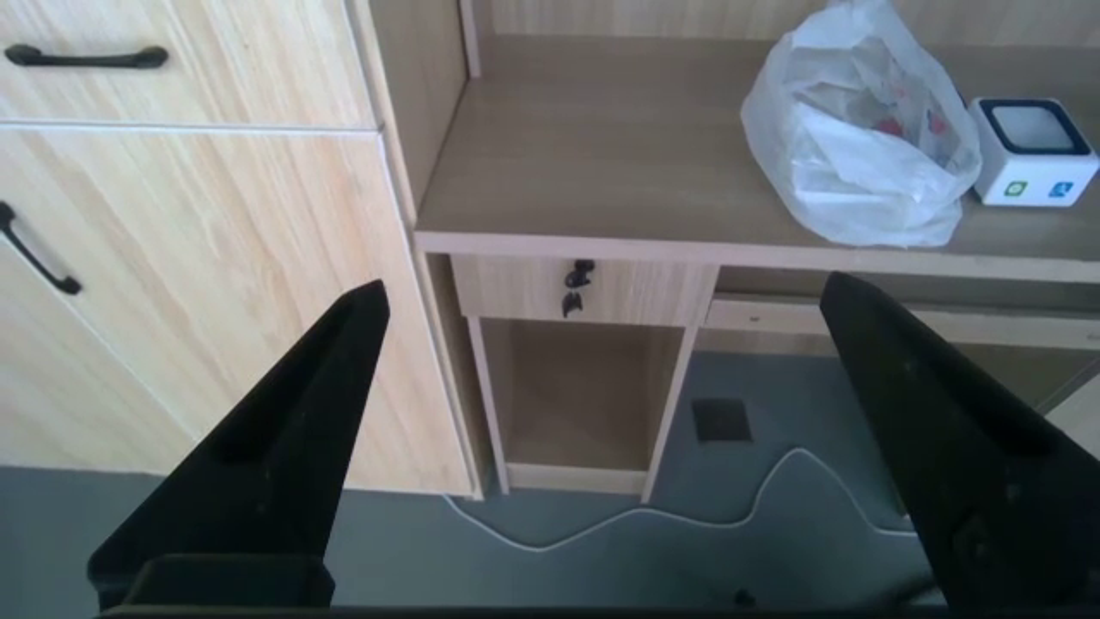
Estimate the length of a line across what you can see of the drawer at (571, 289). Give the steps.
True span ≈ 28.6 cm
Edge pixels: (458, 285), (711, 296)
Span in pixels = √((711 − 458)² + (296 − 285)²) = 253 px
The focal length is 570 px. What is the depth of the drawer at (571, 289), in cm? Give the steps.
Depth = focal length × true span / span in pixels = 570 × 28.6 / 253 = 64.4 cm
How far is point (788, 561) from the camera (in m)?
1.021
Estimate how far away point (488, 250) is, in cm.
58.1
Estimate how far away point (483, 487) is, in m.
1.040
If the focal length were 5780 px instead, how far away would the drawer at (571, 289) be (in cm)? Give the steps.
Depth = focal length × true span / span in pixels = 5780 × 28.6 / 253 = 653.4 cm
